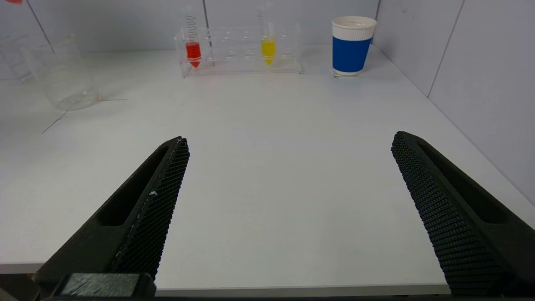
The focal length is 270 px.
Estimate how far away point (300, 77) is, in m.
0.520
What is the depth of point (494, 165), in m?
0.311
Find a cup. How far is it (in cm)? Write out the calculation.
Position in the image: (353, 28)
Endpoints: (332, 46), (369, 46)
Size in pixels = 369 - 332 = 37 px
Real size ≈ 6.3 cm
Distance from the camera = focal length * real size / size in pixels = 270 * 6.3 / 37 = 46.0 cm
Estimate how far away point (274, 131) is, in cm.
38.0
